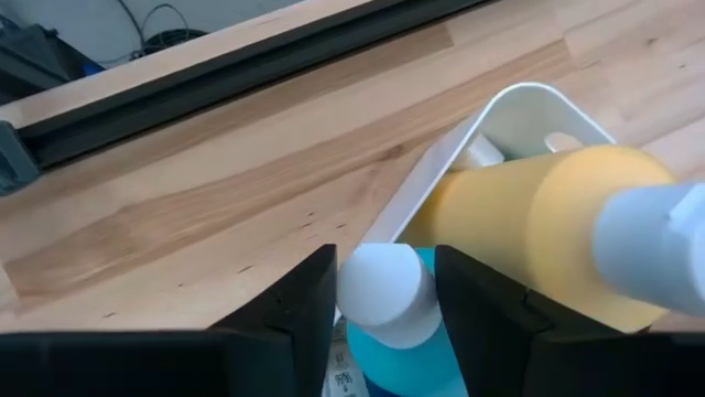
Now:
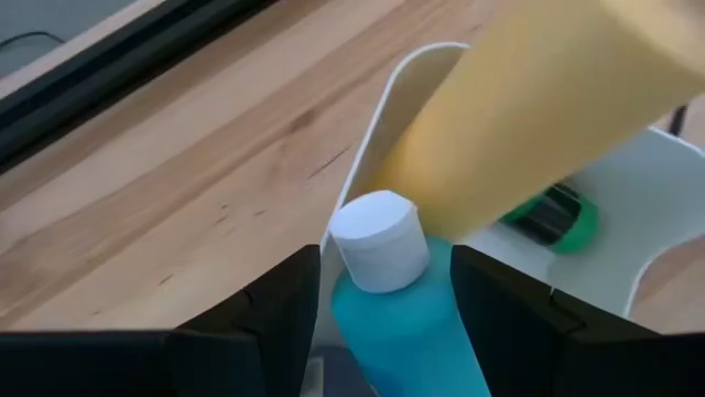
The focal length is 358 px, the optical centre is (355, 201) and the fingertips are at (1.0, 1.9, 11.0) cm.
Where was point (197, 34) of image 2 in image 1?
[320, 59]
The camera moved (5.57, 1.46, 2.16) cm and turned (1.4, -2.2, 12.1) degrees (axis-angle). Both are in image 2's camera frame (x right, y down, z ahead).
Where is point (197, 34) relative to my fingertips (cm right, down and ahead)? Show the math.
Match in image 1: (320, 59)
Lens distortion: small
Corrected for the turn = (320, 59) rotated by (-1.4, 2.2, -12.1) degrees = (306, 78)
Parallax in x = 306 - 197 = 109 px
Pixels from centre = 306 - 355 = -49 px
Depth = (focal length * move right - pixels from centre * move ahead) / parallax = (358 * 5.57 - (-49) * 2.16) / 109 = (1994.06 - (-105.84)) / 109 = 2099.9 / 109 = 19.3 cm
Right of the camera = (x - centre x) * depth / focal length = (197 - 355) * 19.3 / 358 = -8.5 cm
Down from the camera = (y - centre y) * depth / focal length = (34 - 201) * 19.3 / 358 = -9.0 cm
Offset = (right, down, depth) - fingertips = (-8.5, -9.0, 19.3) - (1.0, 1.9, 11.0) = (-9.5, -10.9, 8.3) cm
Would closing now pinch that exact spot? no
